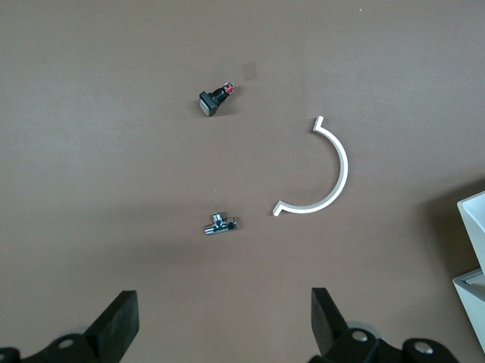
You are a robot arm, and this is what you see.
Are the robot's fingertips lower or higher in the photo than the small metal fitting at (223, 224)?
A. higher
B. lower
B. lower

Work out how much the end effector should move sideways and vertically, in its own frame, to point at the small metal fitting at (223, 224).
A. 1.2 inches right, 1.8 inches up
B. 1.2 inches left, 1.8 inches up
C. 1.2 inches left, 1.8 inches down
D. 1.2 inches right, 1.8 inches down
C. 1.2 inches left, 1.8 inches down

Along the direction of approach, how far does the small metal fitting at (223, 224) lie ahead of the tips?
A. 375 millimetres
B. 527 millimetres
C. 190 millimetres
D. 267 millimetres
A. 375 millimetres

